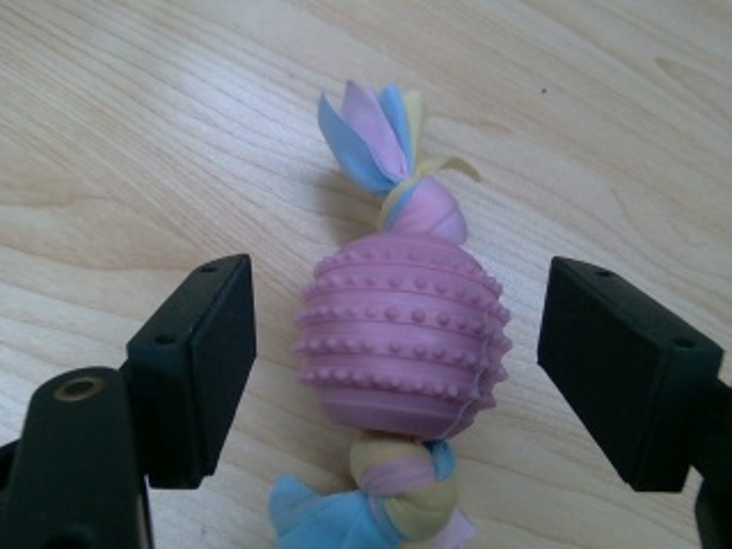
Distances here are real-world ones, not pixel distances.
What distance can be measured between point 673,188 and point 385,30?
124 mm

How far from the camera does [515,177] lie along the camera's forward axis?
18.2cm

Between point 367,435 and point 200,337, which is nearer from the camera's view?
point 200,337

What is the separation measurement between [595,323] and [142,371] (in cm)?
7.2

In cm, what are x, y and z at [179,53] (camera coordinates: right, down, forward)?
(-6.7, -7.9, 17.6)

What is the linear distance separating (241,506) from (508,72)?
179 mm

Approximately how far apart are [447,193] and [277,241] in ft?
0.20

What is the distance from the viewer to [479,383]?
116 millimetres

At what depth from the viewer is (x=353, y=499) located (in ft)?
0.41

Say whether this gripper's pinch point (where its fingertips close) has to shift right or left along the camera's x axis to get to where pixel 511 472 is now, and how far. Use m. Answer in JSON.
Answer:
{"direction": "right", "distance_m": 0.040}

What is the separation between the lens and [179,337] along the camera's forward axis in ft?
0.23

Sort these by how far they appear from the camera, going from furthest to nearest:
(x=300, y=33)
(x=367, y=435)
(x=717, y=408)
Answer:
(x=300, y=33), (x=367, y=435), (x=717, y=408)

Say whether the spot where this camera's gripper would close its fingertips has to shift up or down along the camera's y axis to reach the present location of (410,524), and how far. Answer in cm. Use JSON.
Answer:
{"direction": "down", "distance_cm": 5.2}

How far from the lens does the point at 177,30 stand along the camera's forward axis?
0.581 feet

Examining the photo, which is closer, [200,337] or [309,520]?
[200,337]

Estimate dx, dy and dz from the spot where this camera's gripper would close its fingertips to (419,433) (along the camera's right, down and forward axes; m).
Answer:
(0.005, 0.031, 0.003)

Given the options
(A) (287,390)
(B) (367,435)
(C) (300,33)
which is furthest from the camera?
(C) (300,33)

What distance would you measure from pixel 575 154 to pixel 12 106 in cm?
19.9

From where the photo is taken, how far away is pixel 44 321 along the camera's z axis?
0.501ft

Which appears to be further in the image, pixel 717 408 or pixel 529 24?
pixel 529 24

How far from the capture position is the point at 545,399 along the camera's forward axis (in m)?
0.17

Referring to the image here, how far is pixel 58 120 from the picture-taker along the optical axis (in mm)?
166

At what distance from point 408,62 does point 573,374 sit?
0.14m

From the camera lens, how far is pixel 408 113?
0.476 ft

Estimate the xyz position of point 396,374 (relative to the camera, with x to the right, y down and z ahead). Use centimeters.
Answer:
(0.7, 2.2, 10.9)

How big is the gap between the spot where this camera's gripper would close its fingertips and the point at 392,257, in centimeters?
1.2

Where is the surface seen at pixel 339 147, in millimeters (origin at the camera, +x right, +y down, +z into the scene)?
(-8, -37, 144)
